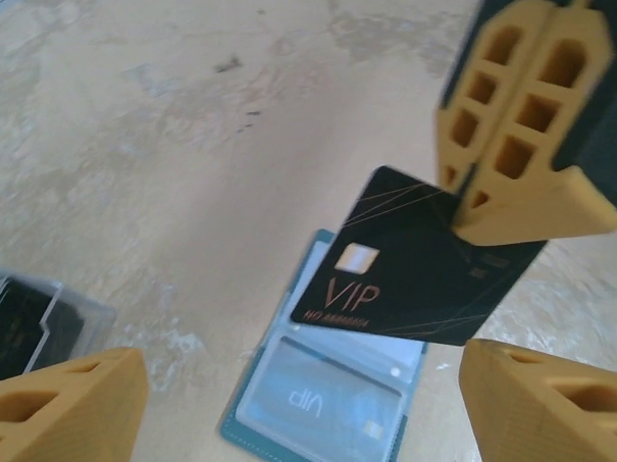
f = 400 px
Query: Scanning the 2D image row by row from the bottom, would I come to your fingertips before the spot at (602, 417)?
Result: no
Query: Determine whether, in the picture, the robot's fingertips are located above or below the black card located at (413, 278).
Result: below
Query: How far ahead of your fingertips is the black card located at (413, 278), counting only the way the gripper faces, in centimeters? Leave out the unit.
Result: 3.4
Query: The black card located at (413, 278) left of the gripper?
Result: no
